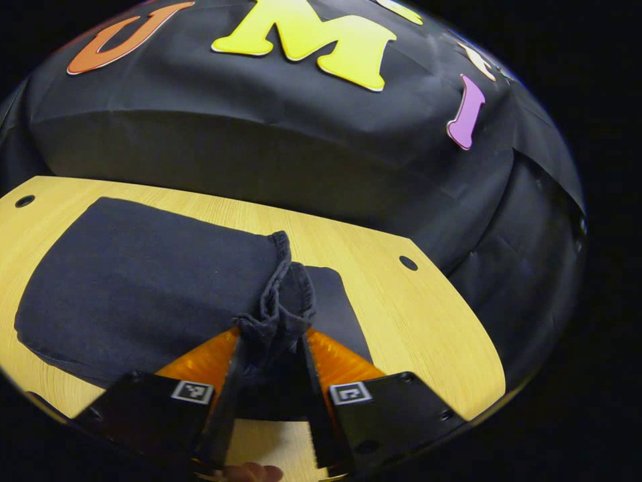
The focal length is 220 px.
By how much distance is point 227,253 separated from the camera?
221 millimetres

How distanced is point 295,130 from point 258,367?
0.372m

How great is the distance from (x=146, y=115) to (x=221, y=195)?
24.2 cm

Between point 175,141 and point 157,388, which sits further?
point 175,141

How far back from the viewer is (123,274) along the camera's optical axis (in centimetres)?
13.3

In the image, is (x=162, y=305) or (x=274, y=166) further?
(x=274, y=166)

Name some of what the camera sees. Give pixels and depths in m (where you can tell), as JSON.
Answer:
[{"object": "dark navy folded jeans", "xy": [146, 288], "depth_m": 0.139}, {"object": "pale yellow wooden table", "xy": [426, 321]}]

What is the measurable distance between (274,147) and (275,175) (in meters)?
0.061

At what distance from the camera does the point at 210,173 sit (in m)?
0.339

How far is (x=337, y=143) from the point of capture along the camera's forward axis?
0.356 m

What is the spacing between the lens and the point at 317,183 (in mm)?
411

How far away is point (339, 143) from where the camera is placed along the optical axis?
356mm

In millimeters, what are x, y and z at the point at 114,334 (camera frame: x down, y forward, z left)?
(82, 88, 150)

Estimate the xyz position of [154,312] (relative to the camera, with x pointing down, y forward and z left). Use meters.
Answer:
(0.068, 0.126, 0.133)

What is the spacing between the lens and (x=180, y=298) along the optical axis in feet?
0.499

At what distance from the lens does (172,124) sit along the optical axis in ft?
0.813

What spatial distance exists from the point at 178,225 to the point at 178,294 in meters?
0.114

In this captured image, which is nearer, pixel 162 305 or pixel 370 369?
pixel 370 369
